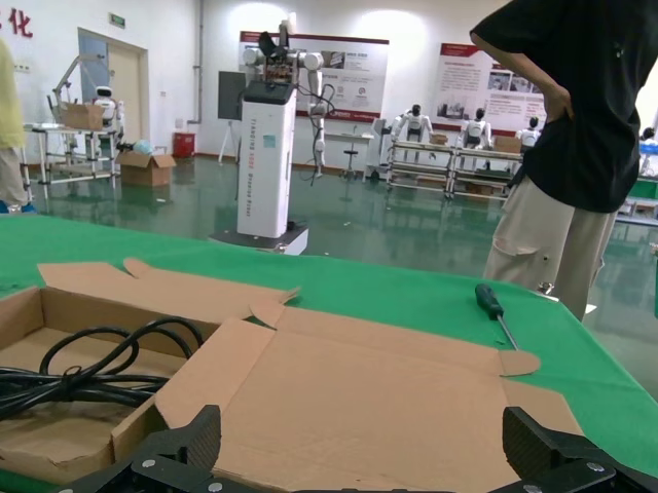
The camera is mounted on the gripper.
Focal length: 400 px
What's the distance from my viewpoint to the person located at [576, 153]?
3.7 ft.

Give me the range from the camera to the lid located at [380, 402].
1.1 ft.

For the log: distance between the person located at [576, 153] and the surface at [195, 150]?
22.5 ft.

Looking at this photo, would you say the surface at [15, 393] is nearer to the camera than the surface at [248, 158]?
Yes.

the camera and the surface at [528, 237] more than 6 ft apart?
No.

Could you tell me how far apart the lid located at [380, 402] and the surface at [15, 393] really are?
1.0 ft.

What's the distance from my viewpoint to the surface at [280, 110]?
8.0 ft.

